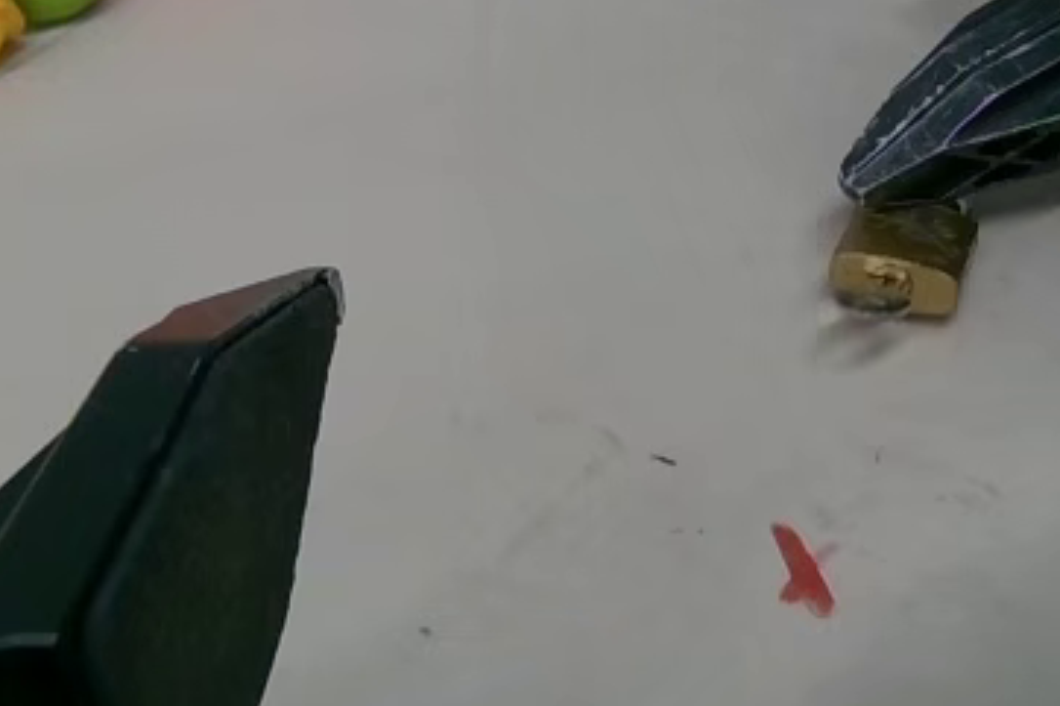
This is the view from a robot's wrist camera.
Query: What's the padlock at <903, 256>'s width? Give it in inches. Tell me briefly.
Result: A grasp on the padlock at <903, 256> requires a jaw opening of about 0.9 inches.
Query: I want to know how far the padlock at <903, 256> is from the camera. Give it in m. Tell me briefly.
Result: Relative to the camera, the padlock at <903, 256> sits at a depth of 0.207 metres.
